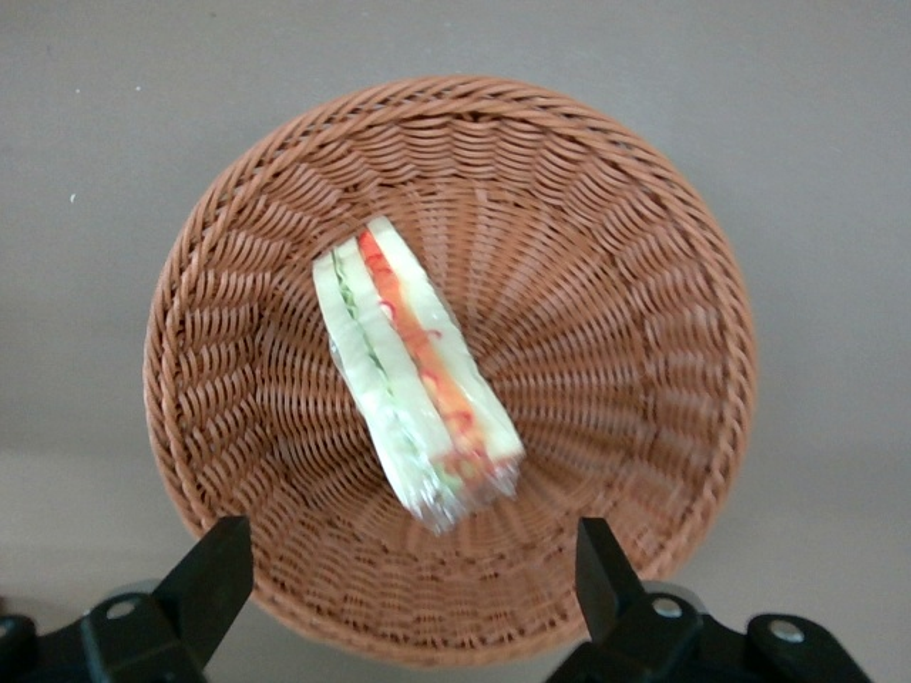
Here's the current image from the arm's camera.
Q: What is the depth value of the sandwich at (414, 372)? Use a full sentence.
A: The z-distance from the camera to the sandwich at (414, 372) is 8.5 inches.
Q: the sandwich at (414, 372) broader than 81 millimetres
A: no
